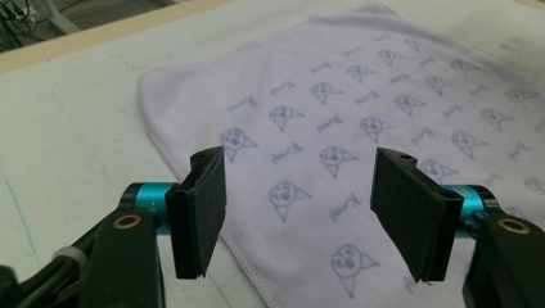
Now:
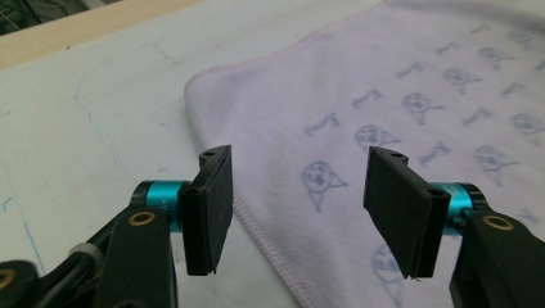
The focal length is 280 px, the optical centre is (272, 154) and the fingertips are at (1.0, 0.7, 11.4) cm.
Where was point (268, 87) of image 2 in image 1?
[204, 82]
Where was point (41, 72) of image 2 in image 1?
[25, 78]
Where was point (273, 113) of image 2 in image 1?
[206, 99]
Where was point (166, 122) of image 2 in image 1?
[122, 109]
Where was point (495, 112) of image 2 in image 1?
[383, 95]
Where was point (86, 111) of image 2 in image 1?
[60, 103]
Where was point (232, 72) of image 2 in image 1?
[175, 71]
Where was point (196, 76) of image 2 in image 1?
[146, 73]
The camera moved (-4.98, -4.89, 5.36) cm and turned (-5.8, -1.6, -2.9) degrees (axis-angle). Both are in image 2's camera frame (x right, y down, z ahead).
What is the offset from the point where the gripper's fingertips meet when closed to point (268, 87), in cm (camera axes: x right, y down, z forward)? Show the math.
Match in image 1: (204, 82)
Lens distortion: small
With the camera's turn undone = (204, 82) rotated by (5.8, 1.6, 2.9) degrees = (215, 48)
Disparity in x = 215 - 268 = -53 px
Pixels from centre = 215 - 272 = -57 px
Depth = (focal length × move right - pixels from centre × move ahead) / disparity = (280 × (-4.98) - (-57) × 5.36) / (-53) = (-1394.4 - (-305.52)) / (-53) = -1088.88 / (-53) = 20.5 cm
Right of the camera = (x - centre x) × depth / focal length = (268 - 272) × 20.5 / 280 = -0.3 cm
Down from the camera = (y - centre y) × depth / focal length = (87 - 154) × 20.5 / 280 = -4.9 cm
From the fingertips = (right, down, depth) - fingertips = (-0.3, -4.9, 20.5) - (1.0, 0.7, 11.4) = (-1.3, -5.6, 9.1) cm
Between the fingers? no
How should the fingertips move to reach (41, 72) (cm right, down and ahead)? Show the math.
Match in image 1: (25, 78)
Lens distortion: small
With the camera's turn undone = (25, 78) rotated by (5.8, 1.6, 2.9) degrees = (35, 36)
Disparity in y = 36 - 72 = -36 px
Pixels from centre = 36 - 154 = -118 px
Depth = (focal length × move down - pixels from centre × move ahead) / disparity = (280 × (-4.89) - (-118) × 5.36) / (-36) = (-1369.2 - (-632.48)) / (-36) = -736.72 / (-36) = 20.5 cm
Right of the camera ≈ -17.1 cm
Down from the camera ≈ -6.1 cm
From the fingertips = (right, down, depth) - fingertips = (-17.1, -6.1, 20.5) - (1.0, 0.7, 11.4) = (-18.1, -6.8, 9.1) cm
Between the fingers? no
